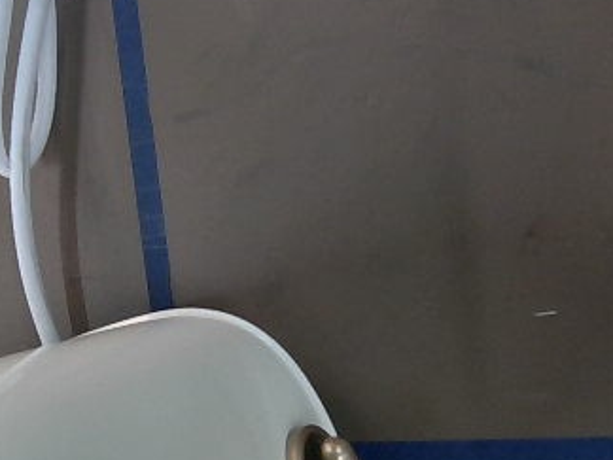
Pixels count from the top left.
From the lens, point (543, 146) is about 26.6 cm away.
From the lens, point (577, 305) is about 26.3 cm away.
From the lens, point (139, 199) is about 30.8 cm away.
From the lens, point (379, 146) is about 28.1 cm away.
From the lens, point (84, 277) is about 31.6 cm away.
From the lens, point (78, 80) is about 31.5 cm away.
